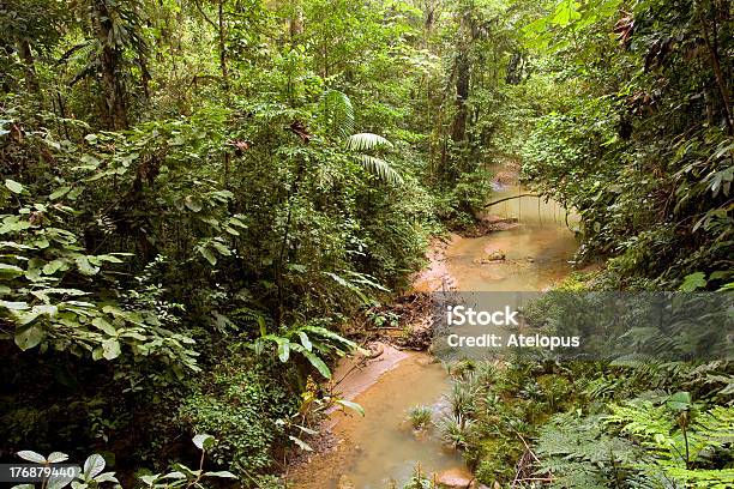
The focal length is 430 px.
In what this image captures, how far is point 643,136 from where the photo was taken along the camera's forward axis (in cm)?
462

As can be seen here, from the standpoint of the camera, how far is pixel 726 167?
2.86m

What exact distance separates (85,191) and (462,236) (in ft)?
32.2

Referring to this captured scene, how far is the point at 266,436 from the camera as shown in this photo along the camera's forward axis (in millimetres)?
3791

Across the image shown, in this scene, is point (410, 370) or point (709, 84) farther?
point (410, 370)

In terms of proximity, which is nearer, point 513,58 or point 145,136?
point 145,136

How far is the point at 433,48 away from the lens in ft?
53.9

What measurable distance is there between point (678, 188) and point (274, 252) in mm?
3998

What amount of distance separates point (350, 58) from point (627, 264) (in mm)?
7241

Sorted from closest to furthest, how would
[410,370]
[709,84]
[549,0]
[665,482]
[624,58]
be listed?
1. [665,482]
2. [709,84]
3. [624,58]
4. [410,370]
5. [549,0]

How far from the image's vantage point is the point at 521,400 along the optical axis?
4.51 meters

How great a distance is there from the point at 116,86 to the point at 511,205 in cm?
1505

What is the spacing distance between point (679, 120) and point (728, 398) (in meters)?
2.80

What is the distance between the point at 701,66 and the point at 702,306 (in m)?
2.16

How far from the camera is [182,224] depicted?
4285 millimetres

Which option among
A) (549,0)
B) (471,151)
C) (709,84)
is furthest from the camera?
(471,151)

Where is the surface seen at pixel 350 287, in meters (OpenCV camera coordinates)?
(-0.21, 0.55, 5.48)

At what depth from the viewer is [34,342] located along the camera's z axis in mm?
2121

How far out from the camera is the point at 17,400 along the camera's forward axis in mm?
3074

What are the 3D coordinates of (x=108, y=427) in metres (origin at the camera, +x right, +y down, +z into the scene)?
(-1.94, 1.38, 3.20)

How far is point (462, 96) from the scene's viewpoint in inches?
514

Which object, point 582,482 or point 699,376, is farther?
point 699,376

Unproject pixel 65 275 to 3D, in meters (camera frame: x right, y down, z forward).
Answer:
(-2.20, 0.22, 3.11)
